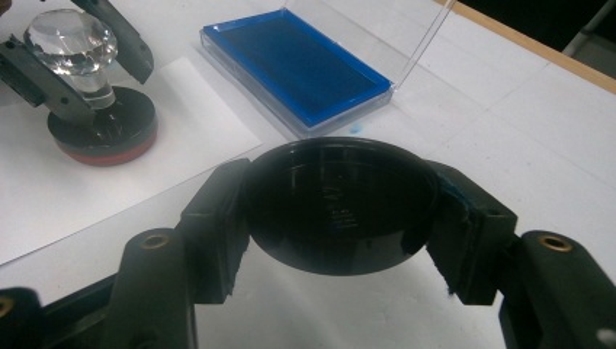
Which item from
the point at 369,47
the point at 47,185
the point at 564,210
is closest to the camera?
the point at 47,185

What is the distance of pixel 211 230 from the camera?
2.71 inches

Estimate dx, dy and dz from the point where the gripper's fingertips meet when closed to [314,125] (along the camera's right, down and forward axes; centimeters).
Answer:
(-0.4, -3.7, 8.4)

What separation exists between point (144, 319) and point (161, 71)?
21.9 cm

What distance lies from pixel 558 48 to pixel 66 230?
1762 millimetres

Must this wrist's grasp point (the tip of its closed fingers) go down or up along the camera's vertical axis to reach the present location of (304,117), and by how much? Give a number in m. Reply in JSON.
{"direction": "up", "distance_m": 0.043}

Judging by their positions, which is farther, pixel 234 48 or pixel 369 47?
pixel 369 47

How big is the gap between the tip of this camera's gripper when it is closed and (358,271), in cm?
3.8

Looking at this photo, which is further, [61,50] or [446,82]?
[446,82]

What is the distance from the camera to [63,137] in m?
0.156

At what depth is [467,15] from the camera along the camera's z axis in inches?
16.94

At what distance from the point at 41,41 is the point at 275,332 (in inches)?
6.25

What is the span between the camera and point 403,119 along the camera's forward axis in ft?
0.777

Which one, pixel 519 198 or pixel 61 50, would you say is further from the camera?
pixel 519 198

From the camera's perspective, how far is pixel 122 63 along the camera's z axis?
0.171 m

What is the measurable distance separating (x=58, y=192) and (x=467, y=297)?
185 millimetres

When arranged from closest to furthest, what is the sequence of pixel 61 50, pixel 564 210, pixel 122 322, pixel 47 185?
pixel 122 322 < pixel 61 50 < pixel 47 185 < pixel 564 210

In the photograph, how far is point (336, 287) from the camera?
0.487ft

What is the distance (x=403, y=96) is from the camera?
0.840 feet

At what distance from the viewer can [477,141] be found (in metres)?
0.233

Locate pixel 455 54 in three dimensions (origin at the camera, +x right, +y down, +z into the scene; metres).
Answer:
(0.149, -0.120, 0.316)

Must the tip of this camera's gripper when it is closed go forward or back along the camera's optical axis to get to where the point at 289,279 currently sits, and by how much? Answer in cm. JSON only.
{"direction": "forward", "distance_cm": 3.5}

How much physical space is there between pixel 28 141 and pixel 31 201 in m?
0.043

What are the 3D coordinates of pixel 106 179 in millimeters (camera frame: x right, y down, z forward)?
(-107, 3, 168)

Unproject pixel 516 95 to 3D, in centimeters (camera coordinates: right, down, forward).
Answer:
(19.0, -7.2, 28.4)

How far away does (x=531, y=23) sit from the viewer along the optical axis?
138.0 cm

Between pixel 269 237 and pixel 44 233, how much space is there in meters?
0.130
